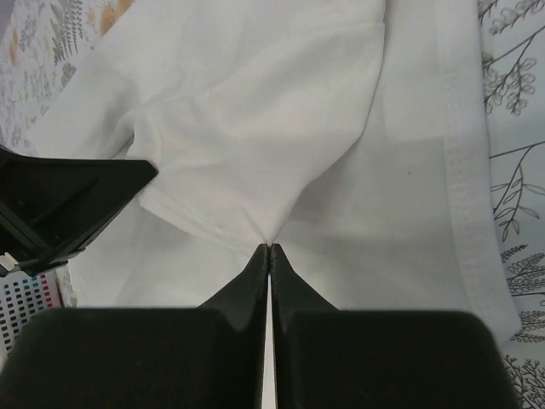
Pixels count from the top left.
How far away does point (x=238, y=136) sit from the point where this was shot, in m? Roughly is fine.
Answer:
0.19 meters.
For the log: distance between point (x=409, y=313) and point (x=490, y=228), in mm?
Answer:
110 millimeters.
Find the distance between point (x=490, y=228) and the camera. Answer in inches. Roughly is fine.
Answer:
5 inches.
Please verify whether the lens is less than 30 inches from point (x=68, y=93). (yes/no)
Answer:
Yes.
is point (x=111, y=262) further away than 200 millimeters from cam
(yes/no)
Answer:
Yes.
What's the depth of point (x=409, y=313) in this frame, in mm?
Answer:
34 millimeters.
